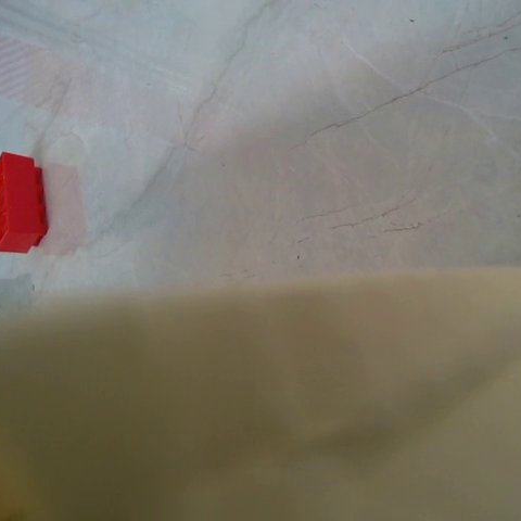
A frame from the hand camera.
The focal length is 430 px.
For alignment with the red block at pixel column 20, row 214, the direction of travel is left.
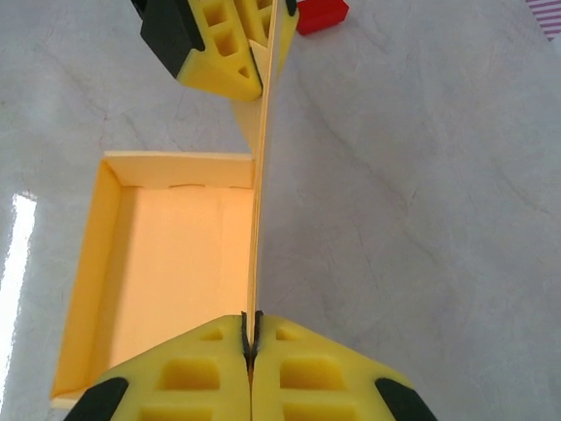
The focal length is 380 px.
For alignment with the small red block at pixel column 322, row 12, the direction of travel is right.
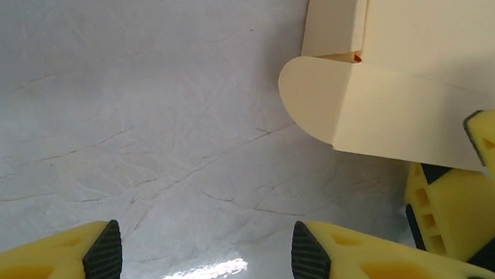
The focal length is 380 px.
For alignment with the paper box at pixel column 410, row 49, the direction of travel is right.
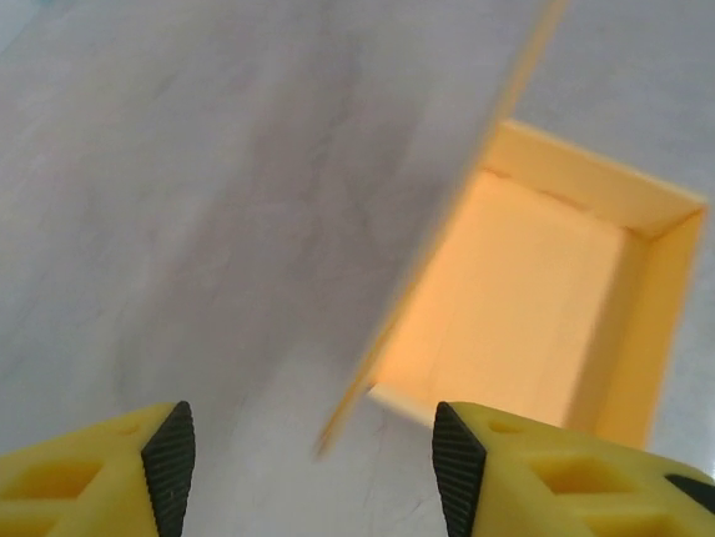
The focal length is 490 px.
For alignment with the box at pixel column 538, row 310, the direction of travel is right.
